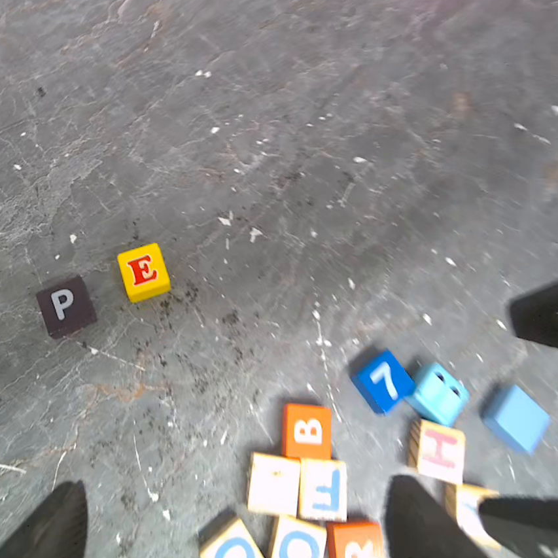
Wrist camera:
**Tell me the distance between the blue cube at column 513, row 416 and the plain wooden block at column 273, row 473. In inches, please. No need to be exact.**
7 inches.

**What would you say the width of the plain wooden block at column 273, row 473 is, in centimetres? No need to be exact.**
3 centimetres.

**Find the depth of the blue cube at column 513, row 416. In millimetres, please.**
298 millimetres.

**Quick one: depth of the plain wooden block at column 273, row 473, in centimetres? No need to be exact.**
27 centimetres.

